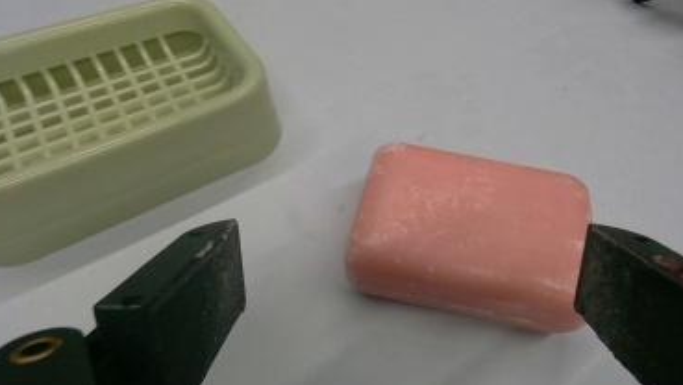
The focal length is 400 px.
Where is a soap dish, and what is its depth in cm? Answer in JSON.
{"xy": [126, 110], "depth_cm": 16.6}
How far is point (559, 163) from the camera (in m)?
0.180
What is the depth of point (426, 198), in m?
0.130
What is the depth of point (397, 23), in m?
0.236
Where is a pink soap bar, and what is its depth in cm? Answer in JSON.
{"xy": [467, 241], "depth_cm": 12.1}
